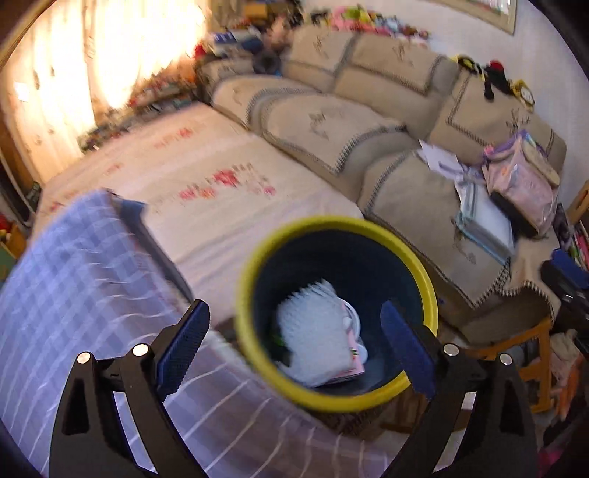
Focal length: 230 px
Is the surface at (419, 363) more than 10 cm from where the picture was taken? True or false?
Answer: False
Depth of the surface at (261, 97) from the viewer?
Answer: 116.3 cm
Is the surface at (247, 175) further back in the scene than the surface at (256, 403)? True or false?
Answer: True
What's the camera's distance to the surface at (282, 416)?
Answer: 15.6 cm
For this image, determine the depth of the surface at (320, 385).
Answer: 23.8 cm
